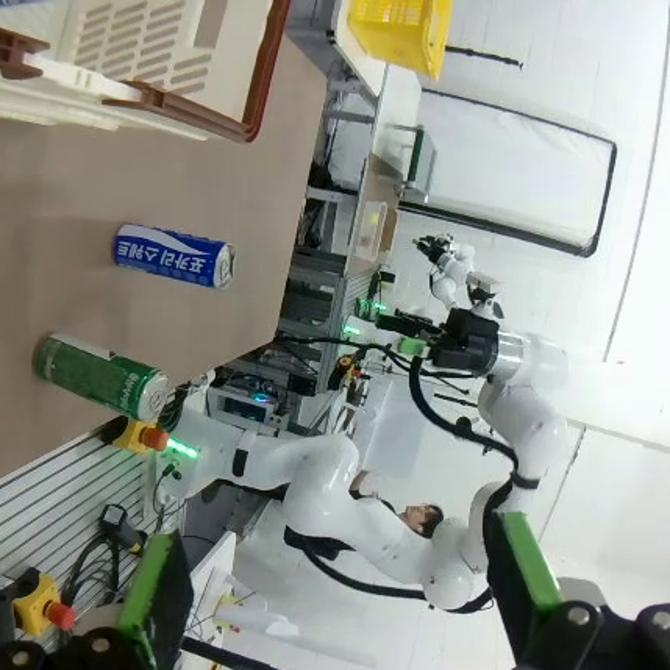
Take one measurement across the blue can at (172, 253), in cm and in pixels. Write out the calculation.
Physical span ≈ 4.7 cm
Edge pixels: (168, 276), (177, 233)
Span in the image = sqrt((177 - 168)^2 + (276 - 233)^2) = 44 px
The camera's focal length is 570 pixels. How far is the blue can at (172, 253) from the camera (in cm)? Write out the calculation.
Distance = focal length * physical span / span in the image = 570 * 4.7 / 44 = 60.9 cm
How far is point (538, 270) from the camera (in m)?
4.197
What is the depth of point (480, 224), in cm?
421.5
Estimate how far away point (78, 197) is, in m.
0.511
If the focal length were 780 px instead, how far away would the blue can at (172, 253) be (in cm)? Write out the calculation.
Distance = focal length * physical span / span in the image = 780 * 4.7 / 44 = 83.3 cm
